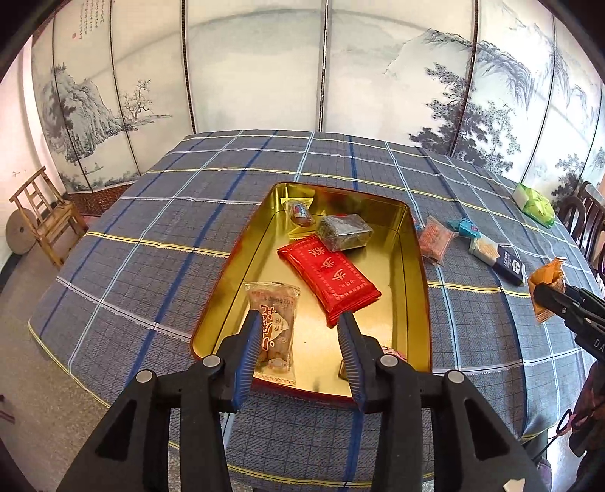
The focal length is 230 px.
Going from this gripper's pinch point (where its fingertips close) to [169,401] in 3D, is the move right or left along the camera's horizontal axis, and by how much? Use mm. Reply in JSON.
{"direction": "left", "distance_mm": 45}

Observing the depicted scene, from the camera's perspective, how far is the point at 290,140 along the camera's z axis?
21.17 inches

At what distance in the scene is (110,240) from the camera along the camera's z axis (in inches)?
11.17

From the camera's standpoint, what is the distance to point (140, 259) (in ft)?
0.851

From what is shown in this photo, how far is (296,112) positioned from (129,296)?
0.740 metres

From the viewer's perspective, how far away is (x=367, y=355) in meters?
0.085

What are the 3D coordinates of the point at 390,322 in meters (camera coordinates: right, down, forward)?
(0.089, 0.065, 0.214)

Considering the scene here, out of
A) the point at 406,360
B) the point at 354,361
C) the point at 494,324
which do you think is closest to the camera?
the point at 354,361

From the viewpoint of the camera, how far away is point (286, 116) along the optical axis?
702 millimetres

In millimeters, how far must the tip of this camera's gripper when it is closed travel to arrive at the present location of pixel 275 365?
68

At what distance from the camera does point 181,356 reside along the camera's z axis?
18.2 centimetres

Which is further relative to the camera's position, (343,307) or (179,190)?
(179,190)

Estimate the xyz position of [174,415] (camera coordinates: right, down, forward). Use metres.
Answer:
(-0.108, 0.135, 0.143)

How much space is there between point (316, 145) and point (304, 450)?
565 millimetres

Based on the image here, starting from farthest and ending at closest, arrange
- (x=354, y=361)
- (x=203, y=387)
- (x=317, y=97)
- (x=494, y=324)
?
(x=317, y=97)
(x=494, y=324)
(x=354, y=361)
(x=203, y=387)

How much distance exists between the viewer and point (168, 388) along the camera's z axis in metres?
0.062

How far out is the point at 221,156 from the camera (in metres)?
0.473

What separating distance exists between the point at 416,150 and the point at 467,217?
32.3 cm

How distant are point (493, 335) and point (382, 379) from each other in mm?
239

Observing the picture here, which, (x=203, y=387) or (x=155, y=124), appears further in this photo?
(x=155, y=124)

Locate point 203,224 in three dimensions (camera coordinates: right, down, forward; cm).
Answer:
(-13.7, -4.6, 30.5)

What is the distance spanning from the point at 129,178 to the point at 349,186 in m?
1.289

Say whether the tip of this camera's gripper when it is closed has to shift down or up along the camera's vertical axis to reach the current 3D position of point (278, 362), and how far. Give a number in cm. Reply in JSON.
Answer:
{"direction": "down", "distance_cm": 4.9}

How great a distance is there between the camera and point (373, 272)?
0.257m

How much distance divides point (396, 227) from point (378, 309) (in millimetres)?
125

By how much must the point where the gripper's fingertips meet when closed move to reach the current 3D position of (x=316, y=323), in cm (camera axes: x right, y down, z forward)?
(1.5, 2.7, 8.4)

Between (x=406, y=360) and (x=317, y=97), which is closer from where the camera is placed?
(x=406, y=360)
